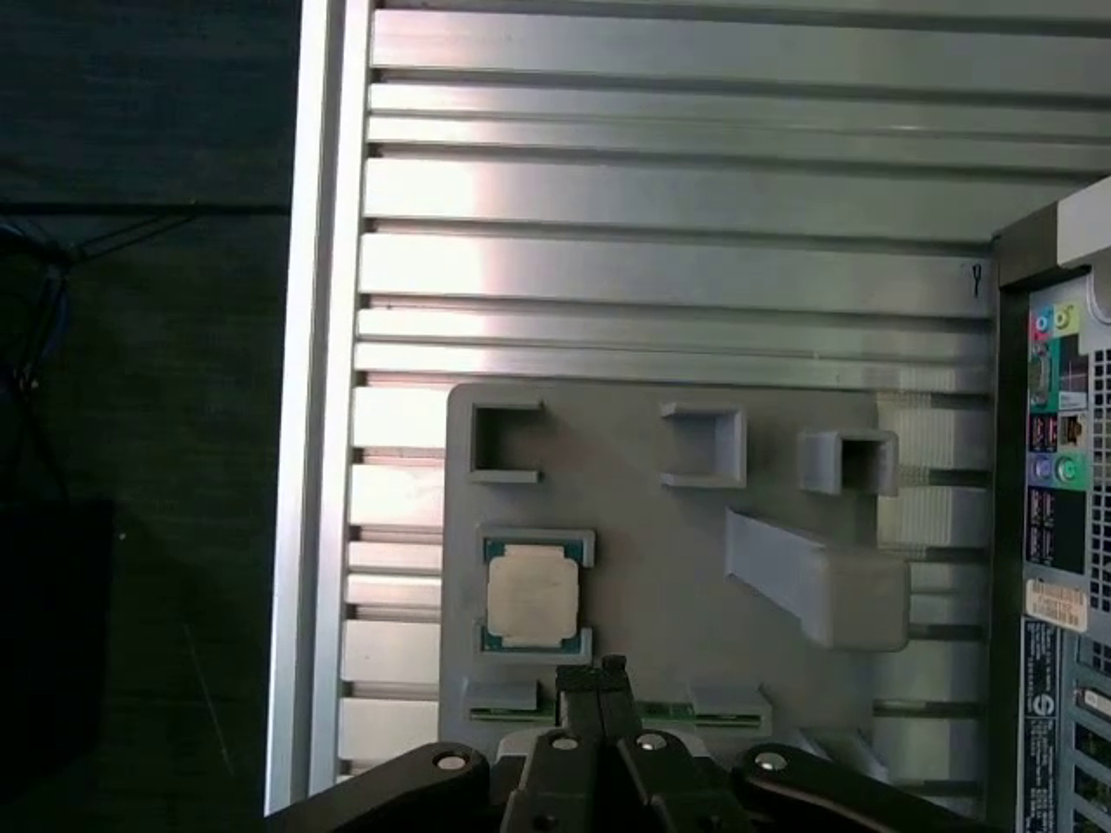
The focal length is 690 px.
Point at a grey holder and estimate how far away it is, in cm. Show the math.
Location: (846, 594)
Endpoints: (803, 628), (825, 544)
Size in pixels = sqrt((825 - 803)^2 + (628 - 544)^2) = 87 px
Actual size: about 2.8 cm
Distance from the camera = focal length * actual size / size in pixels = 690 * 2.8 / 87 = 22.2 cm
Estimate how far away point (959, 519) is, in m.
0.352
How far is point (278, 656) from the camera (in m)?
0.352
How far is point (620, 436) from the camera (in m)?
0.348
